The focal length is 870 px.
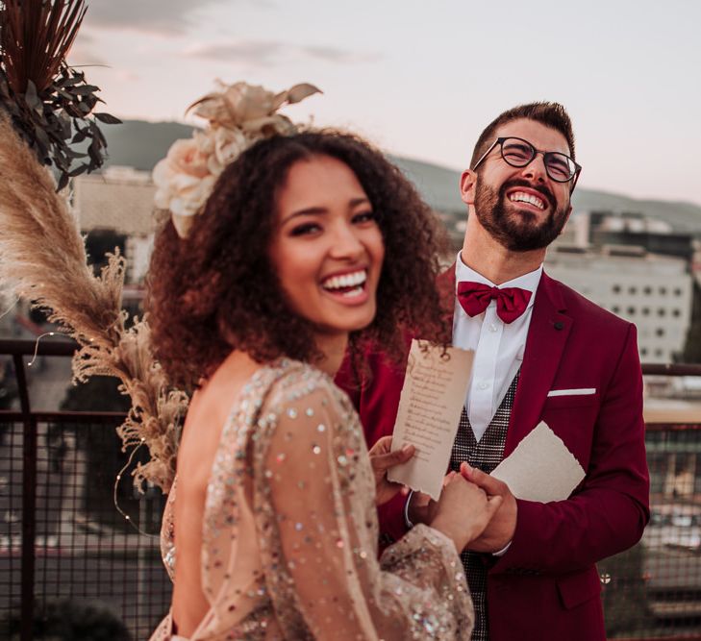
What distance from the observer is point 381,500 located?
2039mm

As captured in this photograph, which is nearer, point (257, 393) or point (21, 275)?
point (257, 393)

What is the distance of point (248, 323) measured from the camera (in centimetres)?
161

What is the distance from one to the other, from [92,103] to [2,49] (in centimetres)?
32

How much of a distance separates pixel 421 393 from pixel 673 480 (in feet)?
11.1

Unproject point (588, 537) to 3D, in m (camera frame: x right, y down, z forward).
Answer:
(0.60, 0.55, 2.21)

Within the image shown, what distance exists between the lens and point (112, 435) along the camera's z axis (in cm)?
366

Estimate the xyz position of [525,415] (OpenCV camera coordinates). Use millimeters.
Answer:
(470, 256, 2348)

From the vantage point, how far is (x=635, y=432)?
2.35 m

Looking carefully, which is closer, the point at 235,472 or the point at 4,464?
the point at 235,472

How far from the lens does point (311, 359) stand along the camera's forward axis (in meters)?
1.65

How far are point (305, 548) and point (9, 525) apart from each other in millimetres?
2489

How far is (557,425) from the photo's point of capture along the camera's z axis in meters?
2.33

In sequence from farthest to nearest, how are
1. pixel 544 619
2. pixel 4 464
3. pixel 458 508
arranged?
1. pixel 4 464
2. pixel 544 619
3. pixel 458 508

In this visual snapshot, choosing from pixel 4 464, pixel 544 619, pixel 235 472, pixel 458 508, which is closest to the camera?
pixel 235 472

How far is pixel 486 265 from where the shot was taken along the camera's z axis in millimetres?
2607

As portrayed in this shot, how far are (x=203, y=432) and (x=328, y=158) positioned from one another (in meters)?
0.57

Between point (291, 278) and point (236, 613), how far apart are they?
0.60 metres

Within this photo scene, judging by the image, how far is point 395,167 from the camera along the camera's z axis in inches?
73.0

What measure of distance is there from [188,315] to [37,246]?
98cm

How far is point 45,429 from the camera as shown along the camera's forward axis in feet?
11.4

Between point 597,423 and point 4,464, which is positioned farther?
point 4,464

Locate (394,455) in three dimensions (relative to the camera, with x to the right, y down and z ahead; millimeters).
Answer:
(102, 309, 2008)
